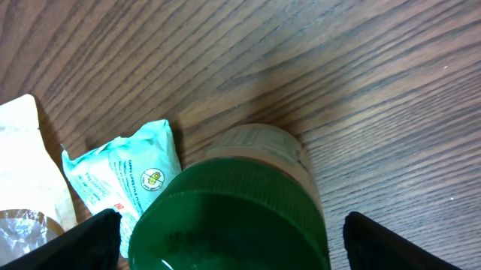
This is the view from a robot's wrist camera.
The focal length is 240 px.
1. If a ripple spread out evenly in all directions from the camera, which object would it pass first, the packet at <119, 176> or the green lid at <233, 218>?
the green lid
2. If a cloth were dragged sideways across the view toward the left, which would be the final one it met, the green lid at <233, 218> or the packet at <119, 176>?
the packet
3. To tow the packet at <119, 176> toward the nearer side edge of the picture, do you pull it left?
yes
